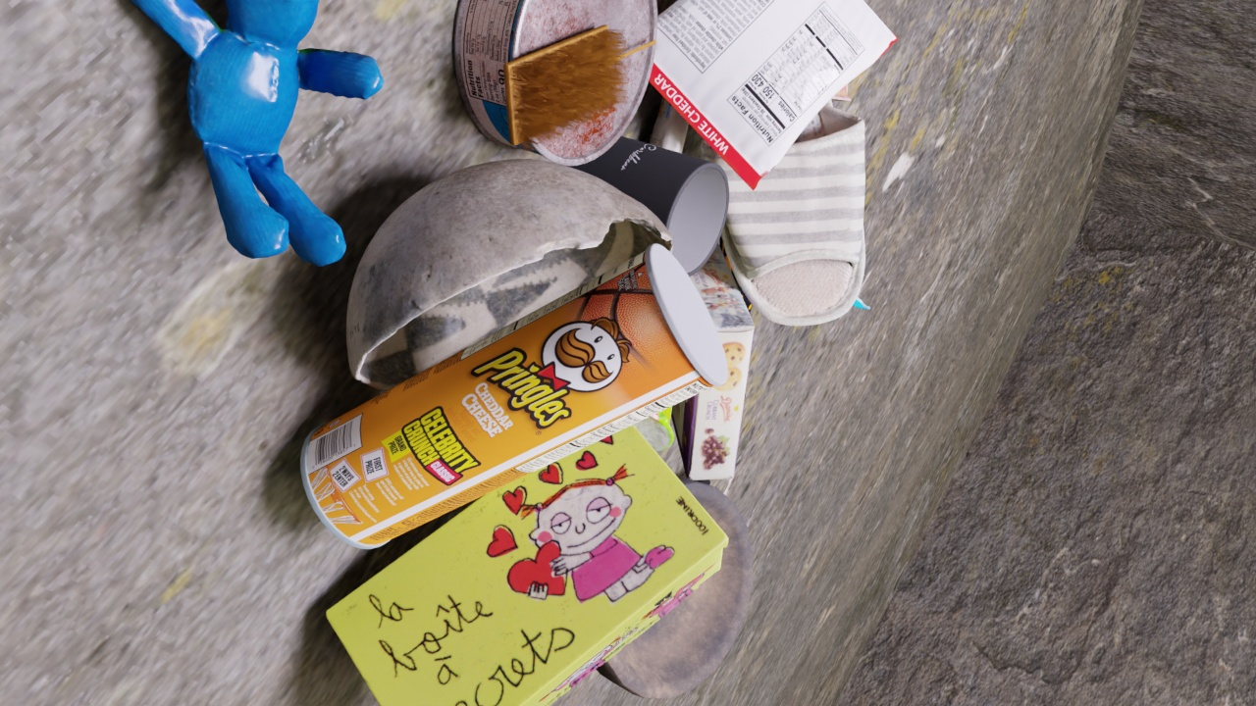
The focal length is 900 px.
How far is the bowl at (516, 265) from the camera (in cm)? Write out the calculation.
Opposite edges: (349, 368), (654, 214)
Actual size across the line of sight ≈ 18.2 cm
Size in pixels = √((654 - 349)² + (368 - 214)²) = 342 px
Depth = focal length · actual size / size in pixels = 900 · 18.2 / 342 = 47.9 cm
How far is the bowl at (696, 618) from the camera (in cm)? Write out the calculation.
Opposite edges: (731, 499), (641, 697)
Actual size across the line of sight ≈ 16.6 cm
Size in pixels = √((731 - 641)² + (697 - 499)²) = 217 px
Depth = focal length · actual size / size in pixels = 900 · 16.6 / 217 = 68.8 cm
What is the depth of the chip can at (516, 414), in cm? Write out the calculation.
Opposite edges: (309, 503), (705, 304)
Actual size across the line of sight ≈ 22.8 cm
Size in pixels = √((705 - 309)² + (503 - 304)²) = 443 px
Depth = focal length · actual size / size in pixels = 900 · 22.8 / 443 = 46.3 cm
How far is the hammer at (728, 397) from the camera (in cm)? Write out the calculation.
Opposite edges: (719, 249), (714, 480)
Actual size across the line of sight ≈ 21.9 cm
Size in pixels = √((719 - 714)² + (480 - 249)²) = 231 px
Depth = focal length · actual size / size in pixels = 900 · 21.9 / 231 = 85.3 cm
